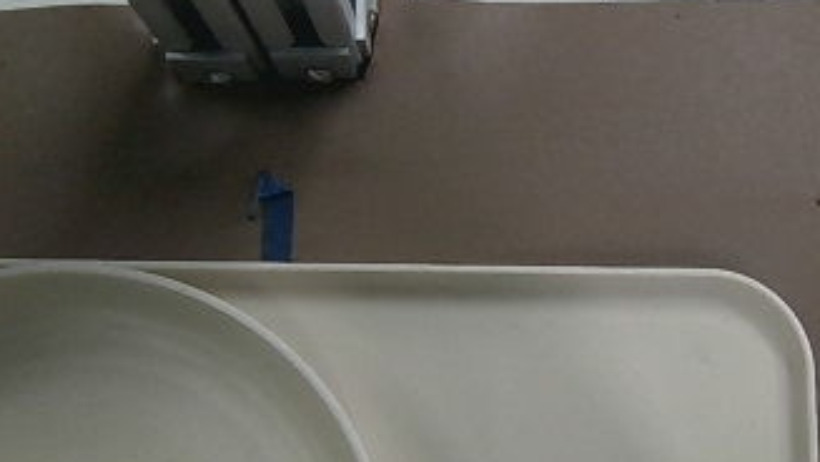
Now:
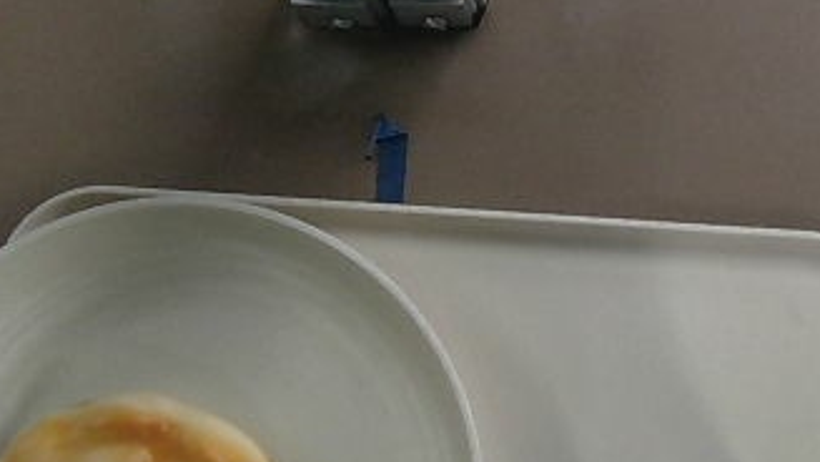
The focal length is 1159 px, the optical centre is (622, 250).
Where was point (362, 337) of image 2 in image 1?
[252, 404]
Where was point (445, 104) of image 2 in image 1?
[331, 158]
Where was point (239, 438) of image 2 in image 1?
out of view
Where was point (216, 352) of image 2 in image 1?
[93, 430]
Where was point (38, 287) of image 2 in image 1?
out of view
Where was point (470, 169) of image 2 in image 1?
[360, 224]
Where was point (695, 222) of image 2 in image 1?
[596, 266]
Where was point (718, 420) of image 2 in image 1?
out of view
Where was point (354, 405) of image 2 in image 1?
out of view
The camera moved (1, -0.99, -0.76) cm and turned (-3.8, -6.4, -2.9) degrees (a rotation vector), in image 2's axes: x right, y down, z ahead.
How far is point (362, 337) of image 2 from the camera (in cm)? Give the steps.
In image 1: (252, 404)
Lens distortion: small
Corrected for the turn = (252, 404) rotated by (3.8, 6.4, 2.9) degrees = (387, 308)
Shift in y = 308 - 337 = -29 px
Pixels from centre = 308 - 250 = 58 px
Depth = (focal length × move down - pixels from centre × move ahead) / shift = (1159 × (-0.99) - 58 × (-0.76)) / (-29) = (-1147.41 - (-44.08)) / (-29) = -1103.33 / (-29) = 38.0 cm
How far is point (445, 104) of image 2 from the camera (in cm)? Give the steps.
In image 1: (331, 158)
Lens distortion: small
Corrected for the turn = (331, 158) rotated by (3.8, 6.4, 2.9) degrees = (471, 72)
Shift in y = 72 - 104 = -32 px
Pixels from centre = 72 - 250 = -178 px
Depth = (focal length × move down - pixels from centre × move ahead) / shift = (1159 × (-0.99) - (-178) × (-0.76)) / (-32) = (-1147.41 - 135.28) / (-32) = -1282.69 / (-32) = 40.1 cm
